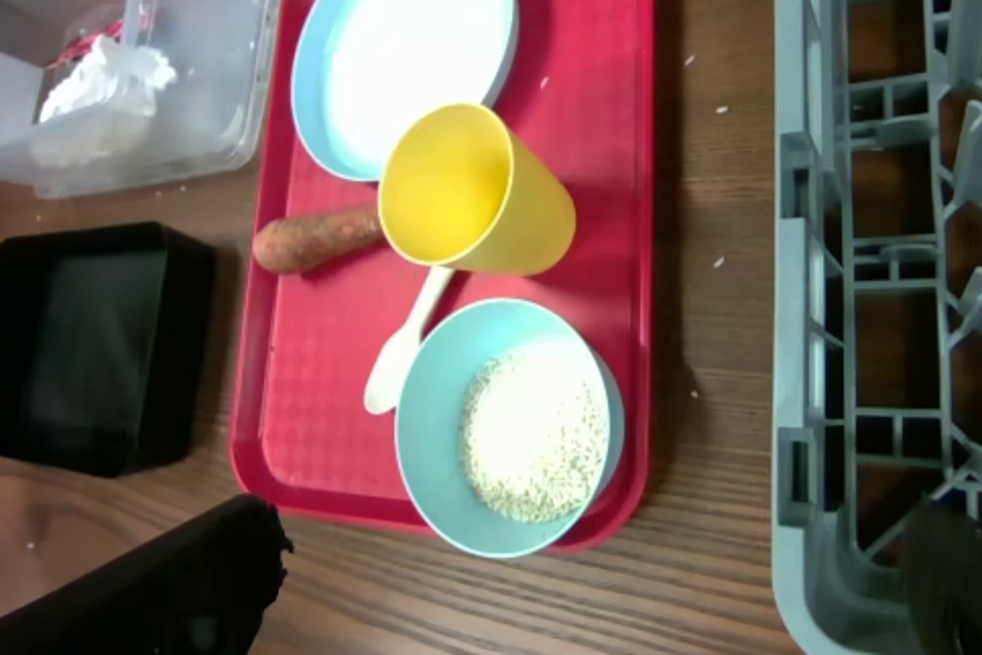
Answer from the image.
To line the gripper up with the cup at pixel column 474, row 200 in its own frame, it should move 2.4 in to the left and 1.2 in down.
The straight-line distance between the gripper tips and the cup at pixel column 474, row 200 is 10.6 in.
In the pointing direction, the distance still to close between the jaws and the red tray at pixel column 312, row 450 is 10.5 in.
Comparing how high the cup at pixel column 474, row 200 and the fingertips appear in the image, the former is higher.
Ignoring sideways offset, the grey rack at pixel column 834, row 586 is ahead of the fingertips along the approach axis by 3.4 in.
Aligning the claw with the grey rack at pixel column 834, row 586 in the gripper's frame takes 3.2 in to the right and 4.3 in down.
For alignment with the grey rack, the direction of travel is right.
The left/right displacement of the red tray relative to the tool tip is 7.0 in to the left.
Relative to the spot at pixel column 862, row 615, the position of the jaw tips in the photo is higher.
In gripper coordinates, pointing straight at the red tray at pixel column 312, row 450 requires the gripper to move down.
